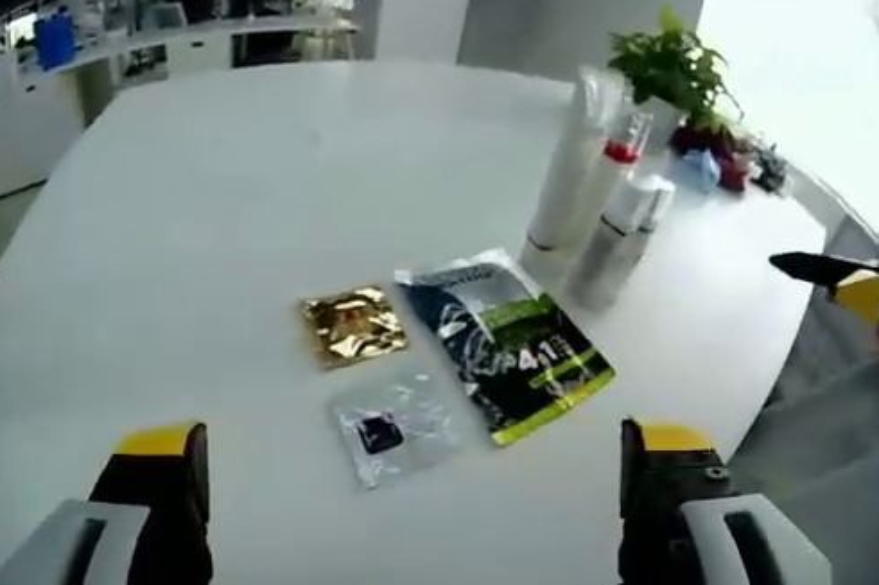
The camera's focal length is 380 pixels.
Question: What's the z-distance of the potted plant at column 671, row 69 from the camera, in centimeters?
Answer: Roughly 68.9 cm from the viewpoint.

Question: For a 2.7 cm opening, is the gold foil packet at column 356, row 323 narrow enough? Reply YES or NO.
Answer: NO

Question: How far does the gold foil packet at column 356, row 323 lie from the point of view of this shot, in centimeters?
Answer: Around 26.5 cm.

